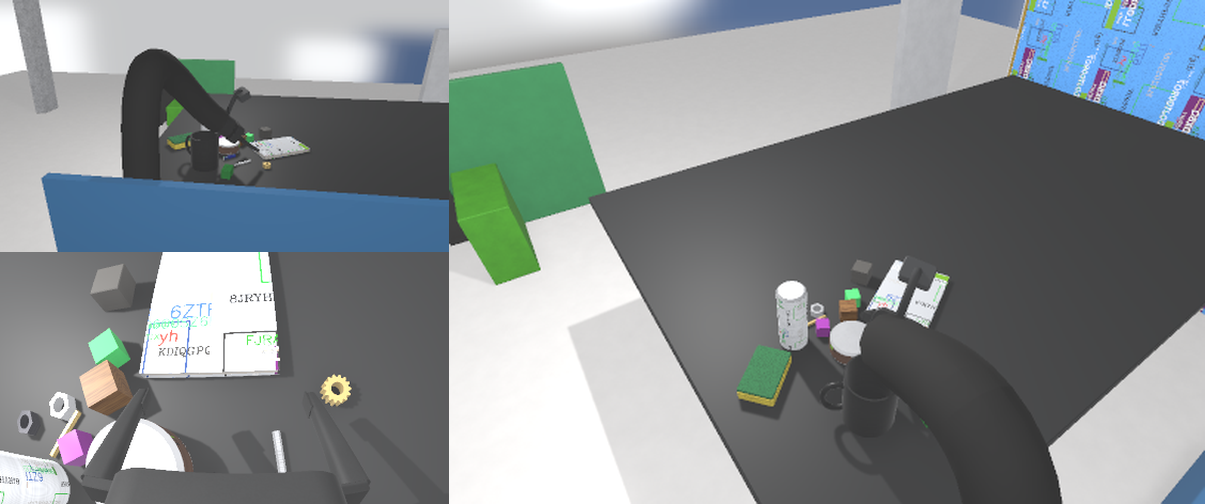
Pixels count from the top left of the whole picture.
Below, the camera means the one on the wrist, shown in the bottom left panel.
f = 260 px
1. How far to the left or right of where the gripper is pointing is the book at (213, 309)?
left: 1.4 centimeters
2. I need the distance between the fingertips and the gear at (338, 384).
10.1 centimeters
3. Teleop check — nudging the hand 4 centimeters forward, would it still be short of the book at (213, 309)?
yes
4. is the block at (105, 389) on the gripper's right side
no
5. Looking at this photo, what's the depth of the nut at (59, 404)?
22.5 centimeters
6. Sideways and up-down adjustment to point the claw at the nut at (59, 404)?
left: 17.6 centimeters / down: 5.2 centimeters
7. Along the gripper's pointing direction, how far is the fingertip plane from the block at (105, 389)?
2.8 centimeters
